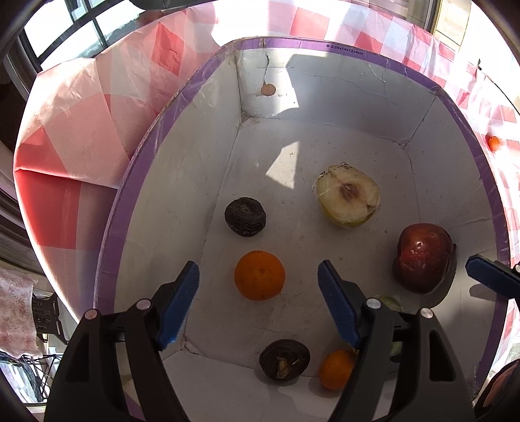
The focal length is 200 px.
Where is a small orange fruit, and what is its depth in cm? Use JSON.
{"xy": [259, 271], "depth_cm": 14.9}
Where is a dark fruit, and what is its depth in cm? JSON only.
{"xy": [244, 216], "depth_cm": 17.7}
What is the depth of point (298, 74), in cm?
18.4
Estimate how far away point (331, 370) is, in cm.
11.4
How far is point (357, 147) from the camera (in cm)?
22.5
